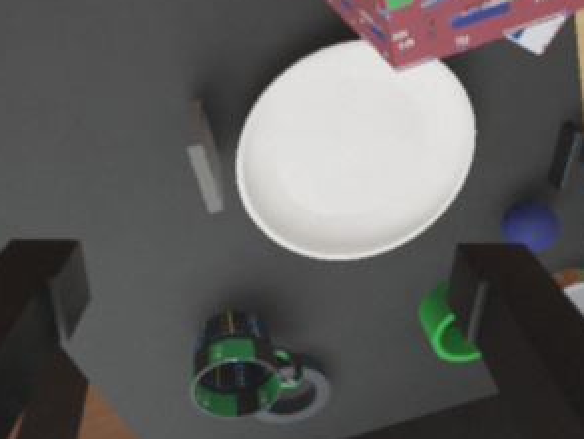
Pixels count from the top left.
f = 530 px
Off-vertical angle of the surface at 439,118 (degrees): 68 deg
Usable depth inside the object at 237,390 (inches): 2.8 inches
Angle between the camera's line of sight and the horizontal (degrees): 55 deg
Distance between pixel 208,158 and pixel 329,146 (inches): 5.8 inches
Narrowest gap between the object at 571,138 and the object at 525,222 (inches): 0.7 inches
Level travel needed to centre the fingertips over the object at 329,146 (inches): 7.6 inches
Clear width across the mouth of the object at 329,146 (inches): 8.5 inches
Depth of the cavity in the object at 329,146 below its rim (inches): 1.0 inches
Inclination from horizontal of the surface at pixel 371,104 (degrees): 0 deg
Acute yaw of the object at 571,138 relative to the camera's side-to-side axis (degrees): 88 deg
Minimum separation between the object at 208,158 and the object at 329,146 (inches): 0.6 inches
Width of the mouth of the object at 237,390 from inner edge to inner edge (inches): 3.7 inches
